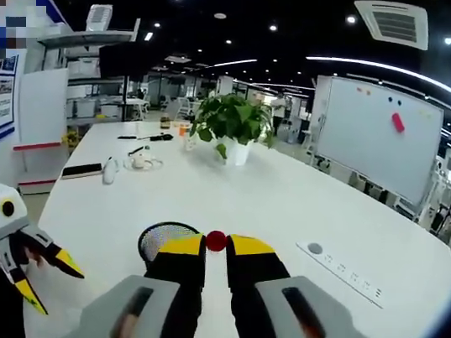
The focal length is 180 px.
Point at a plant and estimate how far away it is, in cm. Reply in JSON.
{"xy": [228, 116], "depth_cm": 66.2}
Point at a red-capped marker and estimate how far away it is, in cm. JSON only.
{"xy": [217, 241], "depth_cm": 10.5}
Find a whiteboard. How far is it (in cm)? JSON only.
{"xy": [360, 138], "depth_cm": 82.8}
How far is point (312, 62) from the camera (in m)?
3.633
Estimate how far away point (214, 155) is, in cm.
90.8
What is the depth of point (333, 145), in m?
1.013
